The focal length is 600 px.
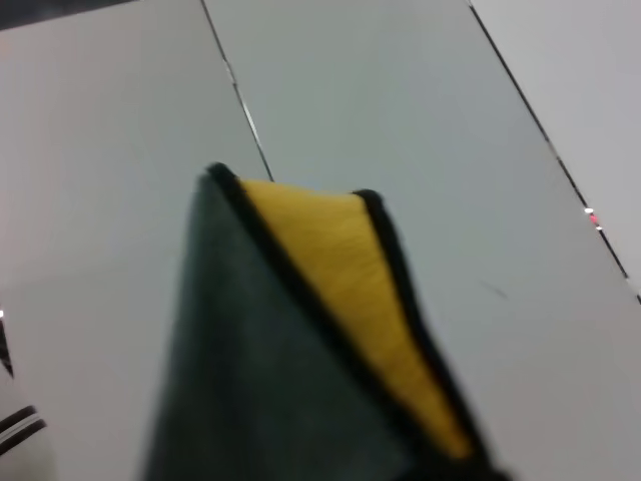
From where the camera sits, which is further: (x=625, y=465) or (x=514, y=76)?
(x=514, y=76)

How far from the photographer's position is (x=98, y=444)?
706 millimetres

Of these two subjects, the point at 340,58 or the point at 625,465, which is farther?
the point at 340,58

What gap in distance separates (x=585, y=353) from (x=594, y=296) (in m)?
0.078

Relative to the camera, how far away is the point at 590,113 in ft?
2.765

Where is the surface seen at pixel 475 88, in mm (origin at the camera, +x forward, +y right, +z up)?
(909, 221, 229)

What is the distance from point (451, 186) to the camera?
84.5cm

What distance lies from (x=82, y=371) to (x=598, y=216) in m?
0.695

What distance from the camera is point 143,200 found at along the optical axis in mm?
823

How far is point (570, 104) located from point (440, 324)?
0.368 meters

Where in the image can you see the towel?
[260, 370]

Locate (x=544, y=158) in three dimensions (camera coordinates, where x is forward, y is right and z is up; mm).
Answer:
(866, 308, 118)

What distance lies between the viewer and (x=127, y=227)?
80.7 centimetres

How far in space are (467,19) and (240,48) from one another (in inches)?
13.99

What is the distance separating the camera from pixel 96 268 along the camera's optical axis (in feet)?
2.572

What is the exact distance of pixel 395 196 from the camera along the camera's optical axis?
837mm

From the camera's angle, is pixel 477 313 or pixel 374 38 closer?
pixel 477 313

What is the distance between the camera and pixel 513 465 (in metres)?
0.716
